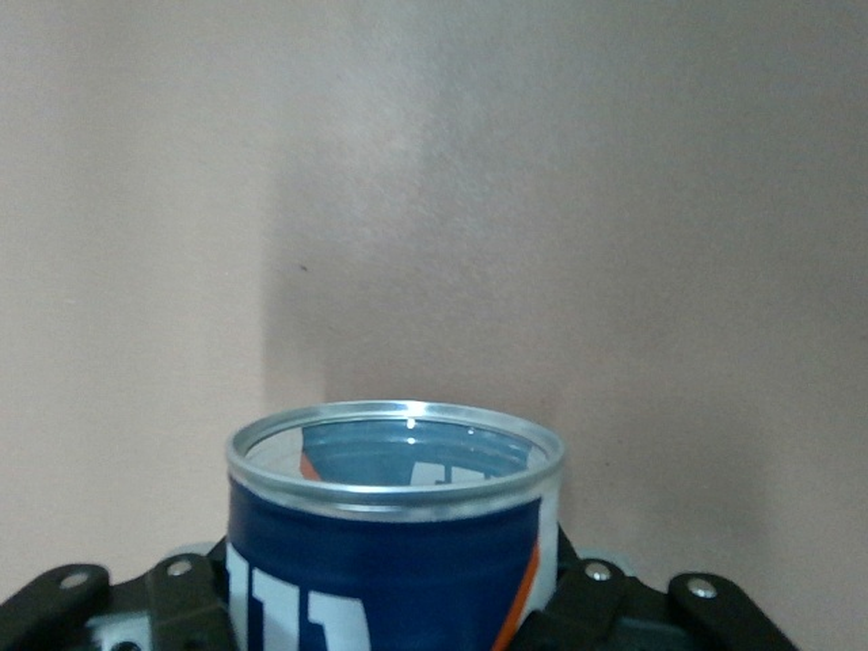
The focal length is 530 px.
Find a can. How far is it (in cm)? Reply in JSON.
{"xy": [393, 522], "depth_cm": 8.8}
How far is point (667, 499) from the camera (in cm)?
17.3
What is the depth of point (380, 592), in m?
0.088
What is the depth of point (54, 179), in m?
0.191
